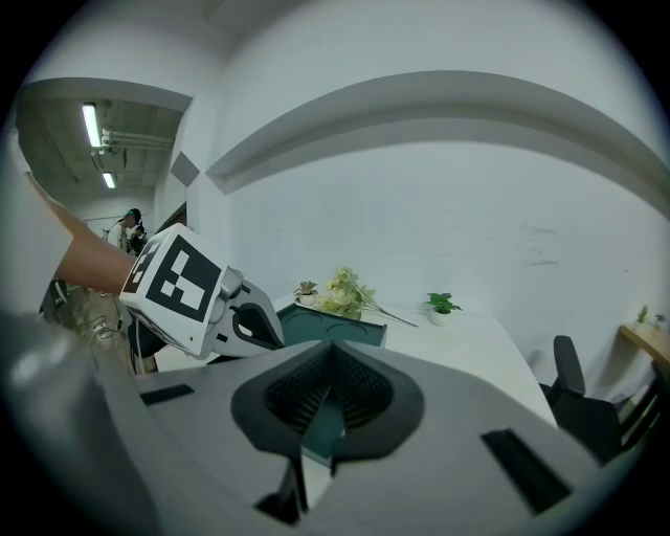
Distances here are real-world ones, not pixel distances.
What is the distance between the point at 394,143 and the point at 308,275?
61.4cm

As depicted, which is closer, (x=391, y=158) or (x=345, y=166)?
(x=391, y=158)

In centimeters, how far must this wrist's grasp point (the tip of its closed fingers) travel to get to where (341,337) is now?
19.0

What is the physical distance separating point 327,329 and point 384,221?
387 millimetres

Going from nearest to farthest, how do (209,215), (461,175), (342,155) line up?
(461,175)
(342,155)
(209,215)

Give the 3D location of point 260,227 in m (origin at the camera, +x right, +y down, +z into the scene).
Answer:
(-0.414, -0.207, 0.799)

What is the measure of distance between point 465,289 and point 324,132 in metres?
0.786

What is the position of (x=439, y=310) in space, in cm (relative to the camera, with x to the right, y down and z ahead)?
(29.9, 13.0, 40.6)

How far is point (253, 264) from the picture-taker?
882 millimetres

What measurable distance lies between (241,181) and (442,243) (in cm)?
109.3

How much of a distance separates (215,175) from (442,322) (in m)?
1.455

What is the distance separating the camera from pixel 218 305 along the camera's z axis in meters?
0.132

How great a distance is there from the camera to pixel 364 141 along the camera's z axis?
47.9cm

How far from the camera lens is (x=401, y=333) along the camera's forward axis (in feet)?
1.269

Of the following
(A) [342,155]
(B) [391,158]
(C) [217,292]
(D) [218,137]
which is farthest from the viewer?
(D) [218,137]

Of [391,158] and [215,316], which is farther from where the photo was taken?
[391,158]

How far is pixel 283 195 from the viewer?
687 millimetres

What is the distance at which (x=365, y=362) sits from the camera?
7.5 centimetres

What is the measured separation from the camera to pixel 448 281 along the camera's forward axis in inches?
17.48

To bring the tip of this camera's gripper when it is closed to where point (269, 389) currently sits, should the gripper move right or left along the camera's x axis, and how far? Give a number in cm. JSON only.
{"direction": "left", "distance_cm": 2.1}

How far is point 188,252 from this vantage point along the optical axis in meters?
0.094

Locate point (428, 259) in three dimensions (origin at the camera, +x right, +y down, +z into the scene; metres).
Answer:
(0.294, -0.021, 0.463)

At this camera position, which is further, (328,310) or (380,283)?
(380,283)

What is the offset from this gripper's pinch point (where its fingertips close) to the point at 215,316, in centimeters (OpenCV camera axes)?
(-11.0, -0.4, 2.0)

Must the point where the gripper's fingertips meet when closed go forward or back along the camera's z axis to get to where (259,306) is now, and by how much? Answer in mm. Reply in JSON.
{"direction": "forward", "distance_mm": 84}

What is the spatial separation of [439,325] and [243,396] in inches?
19.54

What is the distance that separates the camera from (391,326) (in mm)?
424
